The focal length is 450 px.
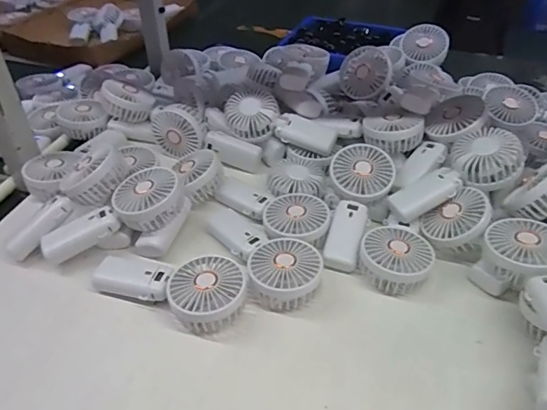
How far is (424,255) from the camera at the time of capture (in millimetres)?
543

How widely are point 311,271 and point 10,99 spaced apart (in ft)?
1.588

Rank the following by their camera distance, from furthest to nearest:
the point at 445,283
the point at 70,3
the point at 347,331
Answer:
1. the point at 70,3
2. the point at 445,283
3. the point at 347,331

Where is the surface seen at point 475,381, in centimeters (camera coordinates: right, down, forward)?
(20.3, 17.8, 45.5)

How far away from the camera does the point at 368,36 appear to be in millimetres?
1217

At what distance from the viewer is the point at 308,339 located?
19.66 inches

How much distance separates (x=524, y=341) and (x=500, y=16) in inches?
75.95

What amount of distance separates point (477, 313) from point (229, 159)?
42.6cm

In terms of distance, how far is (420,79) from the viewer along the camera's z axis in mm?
782

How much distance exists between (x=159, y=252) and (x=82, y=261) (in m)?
0.099

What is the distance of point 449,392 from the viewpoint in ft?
1.473

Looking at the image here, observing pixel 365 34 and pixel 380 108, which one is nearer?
pixel 380 108

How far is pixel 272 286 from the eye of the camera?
1.669 feet

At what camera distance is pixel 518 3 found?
1.967 m

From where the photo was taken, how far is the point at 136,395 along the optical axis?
1.468 feet

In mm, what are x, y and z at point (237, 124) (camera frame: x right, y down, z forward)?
(-58, -129, 725)

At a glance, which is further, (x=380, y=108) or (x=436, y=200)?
(x=380, y=108)

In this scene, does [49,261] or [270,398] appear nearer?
[270,398]

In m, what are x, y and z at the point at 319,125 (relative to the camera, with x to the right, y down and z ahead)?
(0.072, -0.125, 0.709)

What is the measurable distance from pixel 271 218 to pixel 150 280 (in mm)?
176

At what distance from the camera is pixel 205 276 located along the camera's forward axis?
1.672 ft

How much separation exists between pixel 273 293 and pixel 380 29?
0.988 meters

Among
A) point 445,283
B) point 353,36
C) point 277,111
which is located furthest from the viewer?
point 353,36
